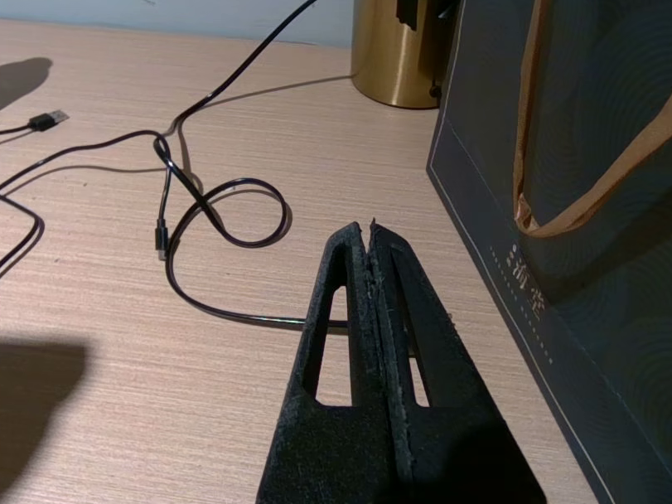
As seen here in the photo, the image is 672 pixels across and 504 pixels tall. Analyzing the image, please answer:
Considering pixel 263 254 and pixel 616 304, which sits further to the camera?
pixel 263 254

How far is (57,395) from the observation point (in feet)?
0.968

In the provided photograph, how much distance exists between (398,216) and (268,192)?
0.104 metres

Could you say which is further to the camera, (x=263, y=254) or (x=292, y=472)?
(x=263, y=254)

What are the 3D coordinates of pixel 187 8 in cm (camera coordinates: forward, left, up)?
(60.7, 17.1, 27.7)

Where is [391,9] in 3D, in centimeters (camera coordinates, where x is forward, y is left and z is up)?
(47.4, -4.7, 21.3)

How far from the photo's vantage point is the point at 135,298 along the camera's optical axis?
1.140 feet

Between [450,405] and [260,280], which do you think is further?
[260,280]

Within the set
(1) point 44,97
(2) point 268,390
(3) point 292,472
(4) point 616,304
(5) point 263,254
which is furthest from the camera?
(1) point 44,97

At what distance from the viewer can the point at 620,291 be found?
0.242 metres

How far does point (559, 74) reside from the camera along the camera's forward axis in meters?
0.254

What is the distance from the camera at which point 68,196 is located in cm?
41.3

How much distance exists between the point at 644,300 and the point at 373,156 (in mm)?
279

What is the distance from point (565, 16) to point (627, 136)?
0.065 metres

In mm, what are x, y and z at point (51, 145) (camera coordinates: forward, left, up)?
(457, 248, 93)

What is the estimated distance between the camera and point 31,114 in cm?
48.8

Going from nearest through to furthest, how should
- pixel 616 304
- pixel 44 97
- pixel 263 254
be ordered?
pixel 616 304 → pixel 263 254 → pixel 44 97

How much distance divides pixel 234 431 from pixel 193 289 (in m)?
0.107

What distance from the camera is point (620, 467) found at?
25.6 centimetres

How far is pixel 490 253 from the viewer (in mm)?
360

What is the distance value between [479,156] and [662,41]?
0.518 ft

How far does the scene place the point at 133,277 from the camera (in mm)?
360

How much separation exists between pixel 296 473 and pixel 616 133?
0.699ft
